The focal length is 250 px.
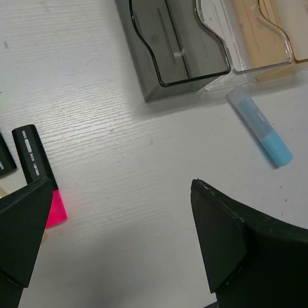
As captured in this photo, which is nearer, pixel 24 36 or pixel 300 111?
pixel 24 36

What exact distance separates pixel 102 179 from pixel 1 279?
0.189m

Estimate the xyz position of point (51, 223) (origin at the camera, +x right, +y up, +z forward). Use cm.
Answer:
(-10.1, -6.9, 23.9)

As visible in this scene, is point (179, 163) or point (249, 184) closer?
point (179, 163)

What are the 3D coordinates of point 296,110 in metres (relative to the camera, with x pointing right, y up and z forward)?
(0.199, 0.061, 0.371)

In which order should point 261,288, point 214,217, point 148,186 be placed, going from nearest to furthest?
point 261,288 → point 214,217 → point 148,186

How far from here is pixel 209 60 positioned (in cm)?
28.9

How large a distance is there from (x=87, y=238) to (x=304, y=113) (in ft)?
1.113

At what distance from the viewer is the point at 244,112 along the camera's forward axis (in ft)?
1.091

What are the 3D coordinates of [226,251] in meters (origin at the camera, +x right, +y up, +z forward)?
(0.027, -0.037, 0.097)

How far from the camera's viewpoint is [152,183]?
293 mm

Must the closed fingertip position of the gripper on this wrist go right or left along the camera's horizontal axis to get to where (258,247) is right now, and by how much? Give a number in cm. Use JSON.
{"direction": "right", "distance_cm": 5.0}

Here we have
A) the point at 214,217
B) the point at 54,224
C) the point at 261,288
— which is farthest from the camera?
the point at 54,224

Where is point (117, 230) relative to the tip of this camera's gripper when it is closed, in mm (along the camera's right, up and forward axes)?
(-20, -66, 127)

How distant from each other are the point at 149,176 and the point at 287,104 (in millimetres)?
225

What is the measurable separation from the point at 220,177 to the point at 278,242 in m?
0.262

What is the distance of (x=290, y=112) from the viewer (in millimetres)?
368

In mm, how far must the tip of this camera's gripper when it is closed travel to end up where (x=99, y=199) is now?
134

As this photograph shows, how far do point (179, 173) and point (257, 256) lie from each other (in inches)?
9.05

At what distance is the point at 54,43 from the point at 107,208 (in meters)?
0.193

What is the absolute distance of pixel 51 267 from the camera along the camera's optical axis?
0.816ft

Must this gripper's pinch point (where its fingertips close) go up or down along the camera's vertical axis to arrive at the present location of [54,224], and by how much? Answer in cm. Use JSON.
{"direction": "down", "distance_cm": 5.6}

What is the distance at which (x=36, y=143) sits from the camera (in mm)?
245

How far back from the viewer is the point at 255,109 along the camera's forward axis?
332 millimetres

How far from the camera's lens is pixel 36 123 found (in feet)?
0.849

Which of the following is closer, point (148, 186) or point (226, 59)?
point (226, 59)

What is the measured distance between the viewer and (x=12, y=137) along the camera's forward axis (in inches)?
9.83
